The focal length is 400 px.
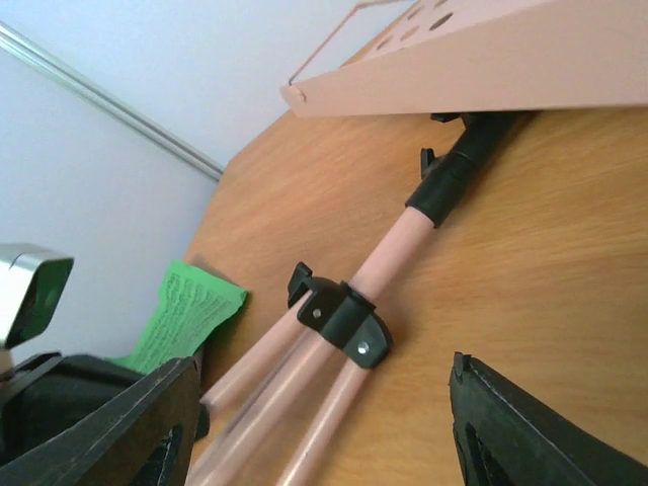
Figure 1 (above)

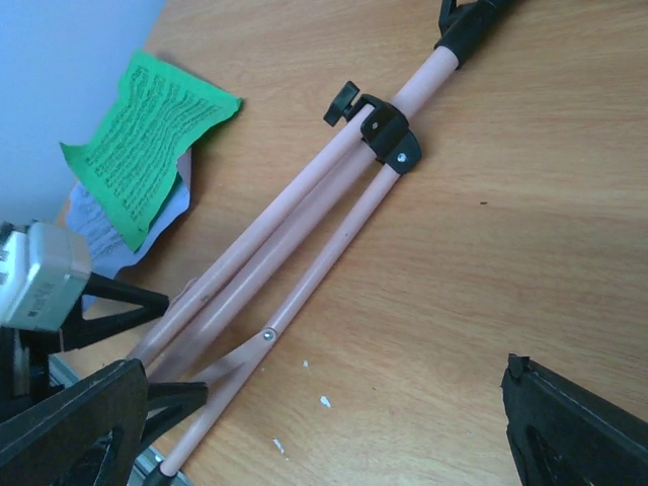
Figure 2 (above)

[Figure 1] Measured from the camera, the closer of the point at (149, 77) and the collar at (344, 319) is the collar at (344, 319).
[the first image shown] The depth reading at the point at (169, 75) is 69.0 cm.
